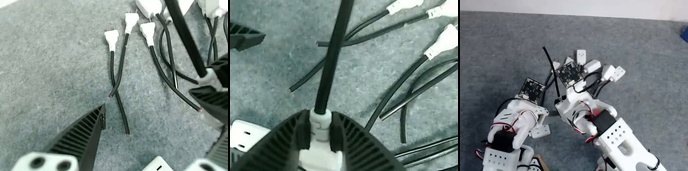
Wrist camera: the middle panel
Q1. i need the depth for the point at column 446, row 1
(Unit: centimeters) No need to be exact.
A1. Somewhere near 26 centimeters.

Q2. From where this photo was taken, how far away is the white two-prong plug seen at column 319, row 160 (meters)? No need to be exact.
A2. Close to 0.13 meters.

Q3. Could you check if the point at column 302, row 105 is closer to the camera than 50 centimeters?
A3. Yes.

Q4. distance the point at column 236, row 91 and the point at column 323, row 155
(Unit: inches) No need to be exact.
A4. It's about 6 inches.

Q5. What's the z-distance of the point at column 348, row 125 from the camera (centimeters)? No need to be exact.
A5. The point at column 348, row 125 sits about 12 centimeters away.

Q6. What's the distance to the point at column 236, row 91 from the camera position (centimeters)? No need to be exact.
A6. Maybe 25 centimeters.

